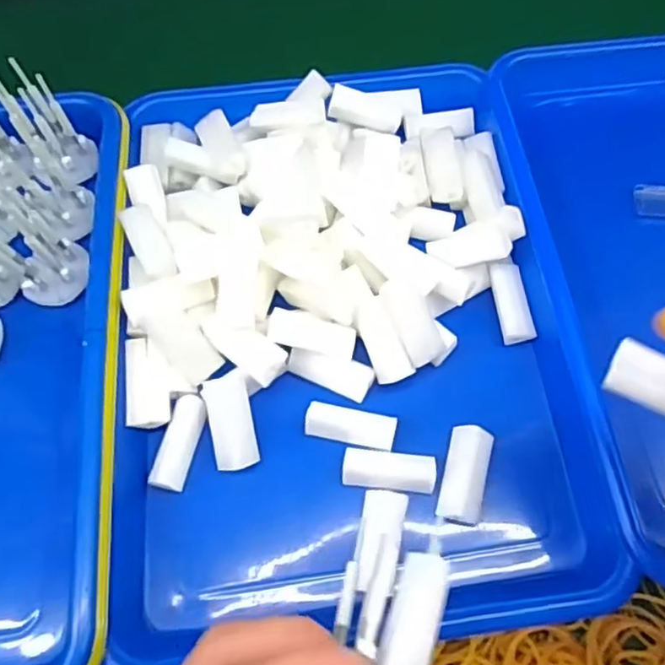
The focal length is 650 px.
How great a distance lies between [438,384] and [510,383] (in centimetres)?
4.0

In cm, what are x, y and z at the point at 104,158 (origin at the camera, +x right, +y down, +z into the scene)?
(-13.3, -10.3, 38.7)

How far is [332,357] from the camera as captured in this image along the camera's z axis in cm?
34.8

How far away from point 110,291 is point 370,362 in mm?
140

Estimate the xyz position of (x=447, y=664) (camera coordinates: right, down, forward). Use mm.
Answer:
(49, 140, 280)

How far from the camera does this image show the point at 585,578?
296mm

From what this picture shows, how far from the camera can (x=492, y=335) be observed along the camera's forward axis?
359mm

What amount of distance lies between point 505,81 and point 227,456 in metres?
0.288

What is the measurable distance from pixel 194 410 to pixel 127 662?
11.3 centimetres

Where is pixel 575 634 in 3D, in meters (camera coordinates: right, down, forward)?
(0.109, 0.135, 0.291)

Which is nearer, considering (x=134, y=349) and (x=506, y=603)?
(x=506, y=603)

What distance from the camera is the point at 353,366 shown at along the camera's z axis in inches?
13.66

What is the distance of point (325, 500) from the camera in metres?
0.335

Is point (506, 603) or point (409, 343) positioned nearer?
point (506, 603)

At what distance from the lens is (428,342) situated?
33.9 centimetres

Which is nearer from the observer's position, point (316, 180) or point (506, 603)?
point (506, 603)

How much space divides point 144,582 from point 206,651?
0.350ft

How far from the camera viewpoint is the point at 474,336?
359 millimetres

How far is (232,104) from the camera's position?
0.413 metres

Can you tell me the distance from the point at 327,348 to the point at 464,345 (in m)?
0.077

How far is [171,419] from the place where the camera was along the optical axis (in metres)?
0.342
